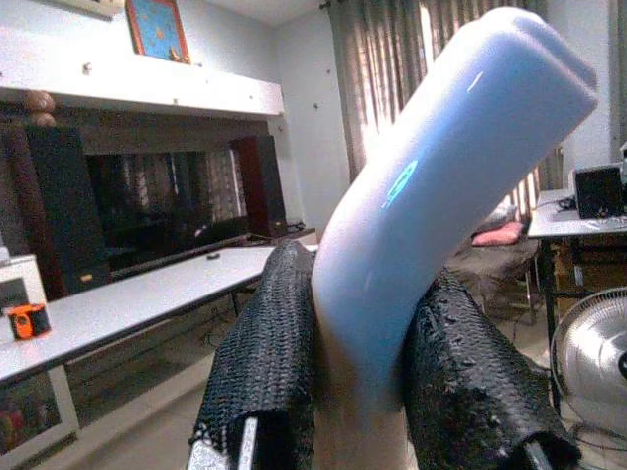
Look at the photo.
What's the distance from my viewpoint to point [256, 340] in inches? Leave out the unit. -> 2.4
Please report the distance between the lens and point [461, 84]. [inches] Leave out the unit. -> 2.6
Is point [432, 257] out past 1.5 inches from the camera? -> yes
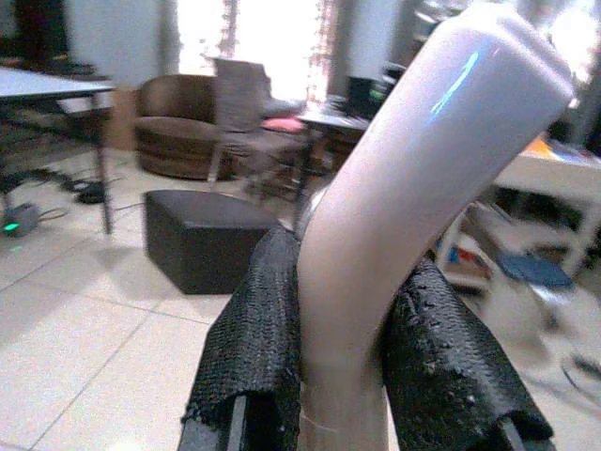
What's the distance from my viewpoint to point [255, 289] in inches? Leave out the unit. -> 2.7
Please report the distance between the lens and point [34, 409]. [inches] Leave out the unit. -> 35.3
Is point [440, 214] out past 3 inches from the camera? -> no
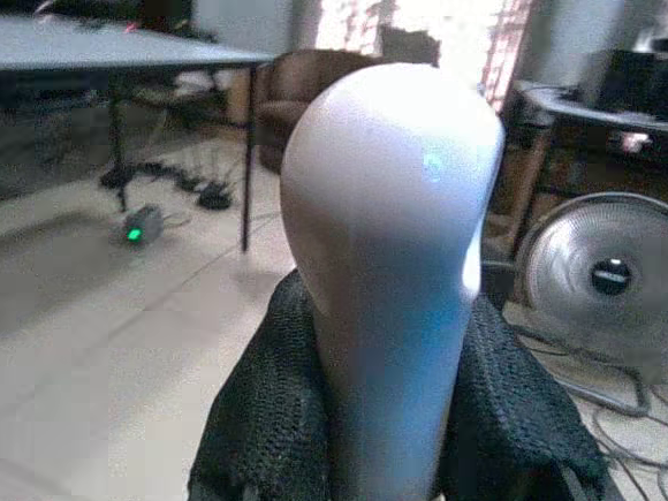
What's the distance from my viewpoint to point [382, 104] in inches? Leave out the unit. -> 2.4
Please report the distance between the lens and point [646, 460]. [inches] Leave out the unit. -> 39.0
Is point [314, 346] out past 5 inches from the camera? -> no
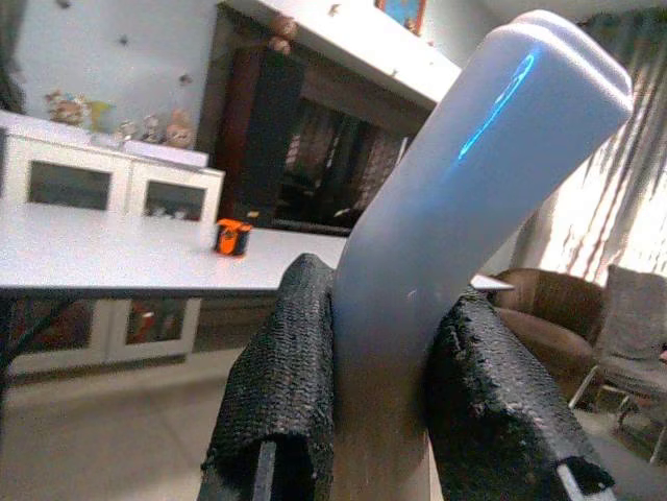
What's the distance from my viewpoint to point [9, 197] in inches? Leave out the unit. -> 46.4
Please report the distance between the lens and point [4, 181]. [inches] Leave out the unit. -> 45.9
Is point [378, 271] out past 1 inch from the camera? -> yes
